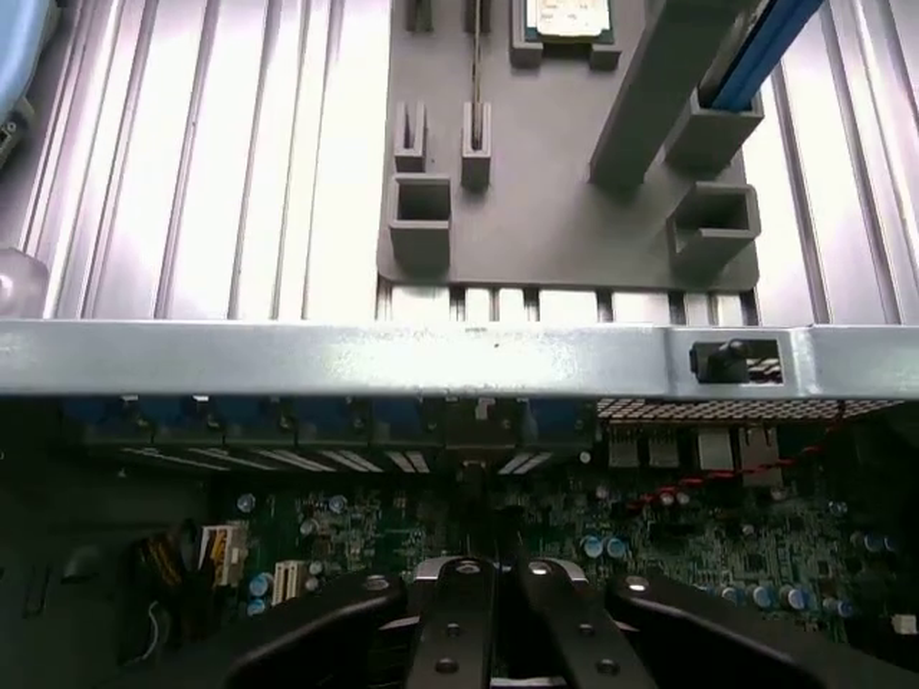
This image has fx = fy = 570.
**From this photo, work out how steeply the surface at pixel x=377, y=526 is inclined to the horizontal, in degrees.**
0

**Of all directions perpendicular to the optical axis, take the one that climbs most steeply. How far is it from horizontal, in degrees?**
18

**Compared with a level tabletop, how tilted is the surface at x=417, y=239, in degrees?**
84

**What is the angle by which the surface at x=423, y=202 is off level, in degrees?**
63

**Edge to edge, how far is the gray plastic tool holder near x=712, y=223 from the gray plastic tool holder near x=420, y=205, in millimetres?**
116

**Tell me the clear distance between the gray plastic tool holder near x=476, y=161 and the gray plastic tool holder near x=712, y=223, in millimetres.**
99

